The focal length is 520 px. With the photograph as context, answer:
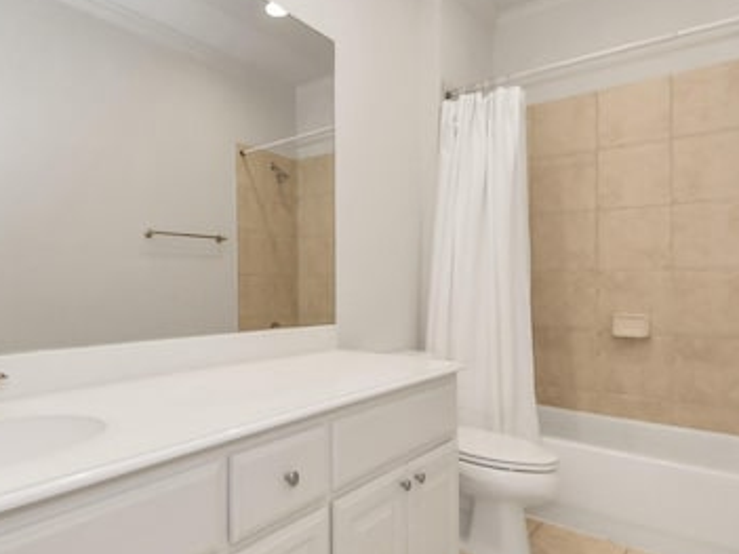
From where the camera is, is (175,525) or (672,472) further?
(672,472)

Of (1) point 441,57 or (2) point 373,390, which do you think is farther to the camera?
(1) point 441,57

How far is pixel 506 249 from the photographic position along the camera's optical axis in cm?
237

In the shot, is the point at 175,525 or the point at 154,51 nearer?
the point at 175,525

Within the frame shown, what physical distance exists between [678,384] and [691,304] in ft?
1.22

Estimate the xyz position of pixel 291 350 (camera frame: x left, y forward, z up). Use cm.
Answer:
(29, 180, -26)

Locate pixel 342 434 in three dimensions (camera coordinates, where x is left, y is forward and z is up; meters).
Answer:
(0.08, 1.20, -0.36)

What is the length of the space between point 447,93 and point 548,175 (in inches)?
29.5

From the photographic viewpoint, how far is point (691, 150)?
270cm

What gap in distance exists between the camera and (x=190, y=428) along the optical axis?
87 centimetres

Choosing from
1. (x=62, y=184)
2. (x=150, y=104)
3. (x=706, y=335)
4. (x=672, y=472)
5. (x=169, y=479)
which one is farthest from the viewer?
(x=706, y=335)

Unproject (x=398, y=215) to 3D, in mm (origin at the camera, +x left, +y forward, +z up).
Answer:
(-99, 2406, 272)

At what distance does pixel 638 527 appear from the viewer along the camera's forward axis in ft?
7.34

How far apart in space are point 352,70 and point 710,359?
80.1 inches

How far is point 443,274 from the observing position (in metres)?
2.43

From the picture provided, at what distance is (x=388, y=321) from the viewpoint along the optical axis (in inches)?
91.6

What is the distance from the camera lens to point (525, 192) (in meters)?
2.47

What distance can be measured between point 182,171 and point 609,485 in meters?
2.04

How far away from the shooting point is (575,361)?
114 inches

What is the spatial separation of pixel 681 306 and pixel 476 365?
1026mm

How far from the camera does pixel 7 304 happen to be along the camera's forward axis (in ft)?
3.35

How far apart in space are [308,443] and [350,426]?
0.51 feet

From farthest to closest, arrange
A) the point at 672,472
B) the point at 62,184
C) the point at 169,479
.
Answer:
the point at 672,472
the point at 62,184
the point at 169,479
